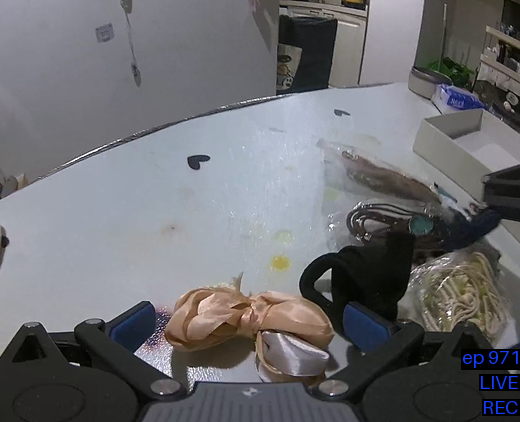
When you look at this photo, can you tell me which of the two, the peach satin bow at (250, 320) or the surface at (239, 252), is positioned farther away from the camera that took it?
The surface at (239, 252) is the more distant one.
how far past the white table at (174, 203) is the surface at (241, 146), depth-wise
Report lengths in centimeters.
Something like 7.9 cm.
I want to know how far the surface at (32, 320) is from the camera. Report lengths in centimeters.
16.3 cm, roughly.
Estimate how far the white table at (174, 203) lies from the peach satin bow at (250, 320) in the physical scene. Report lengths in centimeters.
I'd say 15.4 cm.
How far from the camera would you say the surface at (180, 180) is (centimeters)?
Its depth is about 29.2 cm.
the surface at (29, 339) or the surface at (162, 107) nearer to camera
The surface at (29, 339) is closer.
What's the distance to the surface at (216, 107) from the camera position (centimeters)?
Estimated at 107.6 cm.
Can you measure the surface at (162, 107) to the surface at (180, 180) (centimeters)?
About 78.6 cm.
